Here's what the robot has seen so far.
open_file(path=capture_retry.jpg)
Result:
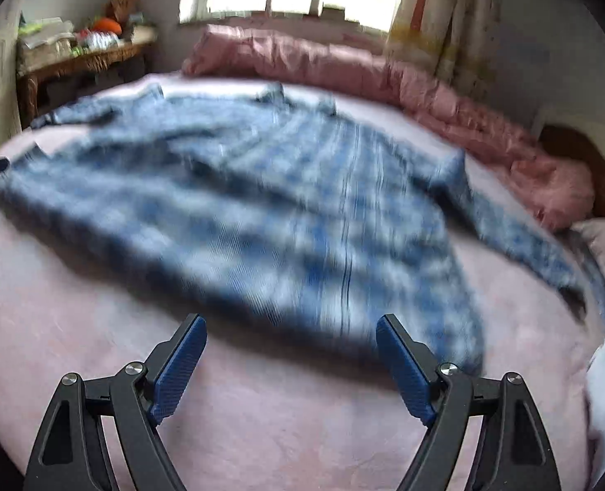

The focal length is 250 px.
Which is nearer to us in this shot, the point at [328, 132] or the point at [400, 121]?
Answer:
The point at [328, 132]
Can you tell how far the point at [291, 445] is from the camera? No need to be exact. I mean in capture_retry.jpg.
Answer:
4 inches
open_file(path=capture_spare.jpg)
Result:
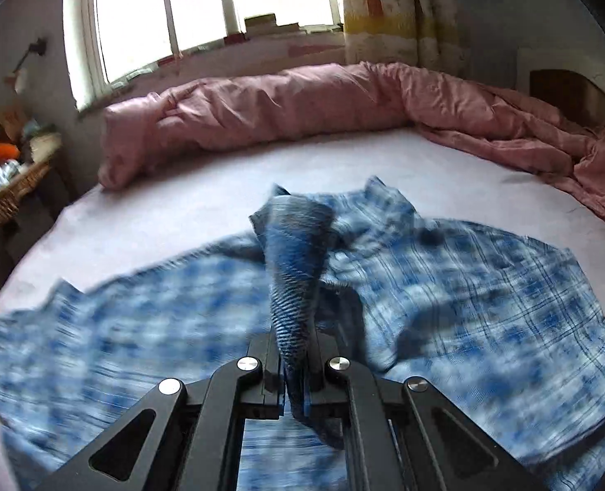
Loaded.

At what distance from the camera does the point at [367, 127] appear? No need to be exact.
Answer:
25 inches
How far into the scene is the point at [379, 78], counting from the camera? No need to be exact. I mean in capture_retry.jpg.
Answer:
32 inches
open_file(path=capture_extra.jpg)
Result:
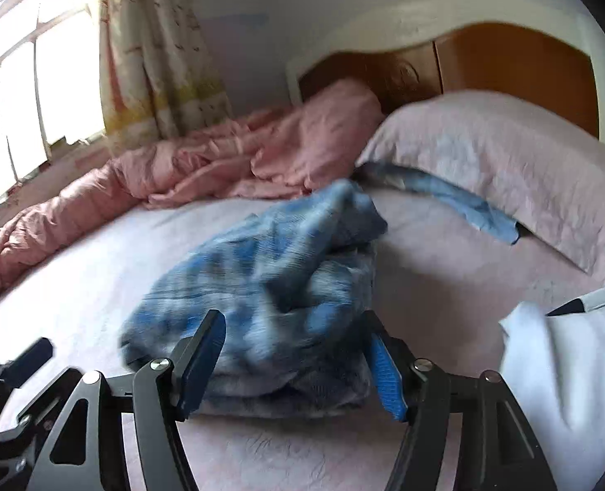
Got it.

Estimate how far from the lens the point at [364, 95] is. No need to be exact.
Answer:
21 inches
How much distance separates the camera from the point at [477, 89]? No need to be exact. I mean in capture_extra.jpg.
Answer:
18 inches
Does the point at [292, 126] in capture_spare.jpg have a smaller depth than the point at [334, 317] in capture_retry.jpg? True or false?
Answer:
False
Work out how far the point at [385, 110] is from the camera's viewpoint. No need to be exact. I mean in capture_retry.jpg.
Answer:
32 inches
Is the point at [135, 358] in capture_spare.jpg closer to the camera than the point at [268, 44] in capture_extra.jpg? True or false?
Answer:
True
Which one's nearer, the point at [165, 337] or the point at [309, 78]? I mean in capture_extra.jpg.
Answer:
The point at [165, 337]
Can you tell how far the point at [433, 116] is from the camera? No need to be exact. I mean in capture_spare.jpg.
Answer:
21 inches
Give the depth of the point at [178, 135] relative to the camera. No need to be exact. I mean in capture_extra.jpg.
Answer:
36 inches
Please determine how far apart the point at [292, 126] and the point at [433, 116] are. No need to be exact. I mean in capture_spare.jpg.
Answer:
15 inches
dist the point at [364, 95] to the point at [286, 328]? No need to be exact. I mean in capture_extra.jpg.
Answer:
24 inches
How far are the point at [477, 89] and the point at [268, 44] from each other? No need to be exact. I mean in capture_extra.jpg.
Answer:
43 inches
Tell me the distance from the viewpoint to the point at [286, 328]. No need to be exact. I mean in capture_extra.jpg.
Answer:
4 inches
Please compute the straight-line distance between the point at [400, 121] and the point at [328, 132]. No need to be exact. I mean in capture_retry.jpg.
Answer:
16 inches
